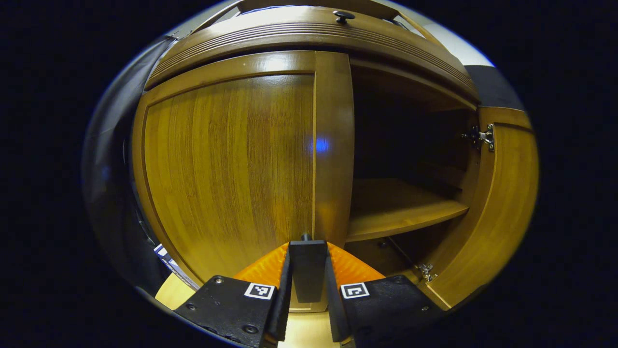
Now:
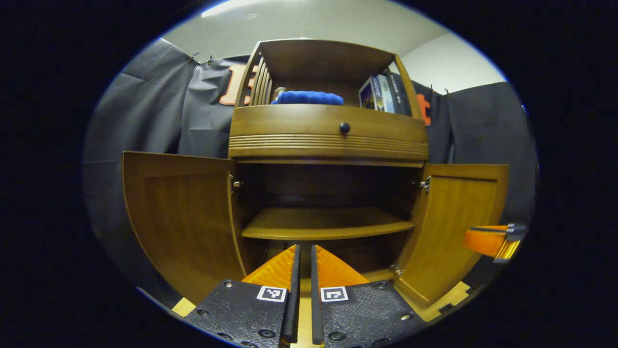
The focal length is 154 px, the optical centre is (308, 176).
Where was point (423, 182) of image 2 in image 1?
[482, 134]
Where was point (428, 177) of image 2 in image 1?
[488, 125]
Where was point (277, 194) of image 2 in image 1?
hidden
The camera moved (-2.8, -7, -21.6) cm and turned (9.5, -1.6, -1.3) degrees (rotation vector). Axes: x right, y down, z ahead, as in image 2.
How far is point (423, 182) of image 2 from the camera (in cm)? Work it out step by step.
Match in image 1: (482, 134)
Lens distortion: too large to triangulate
Depth by eye ≈ 32.0 cm
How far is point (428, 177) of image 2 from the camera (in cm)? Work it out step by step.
Match in image 1: (488, 125)
Lens distortion: too large to triangulate
Depth by eye ≈ 30.4 cm
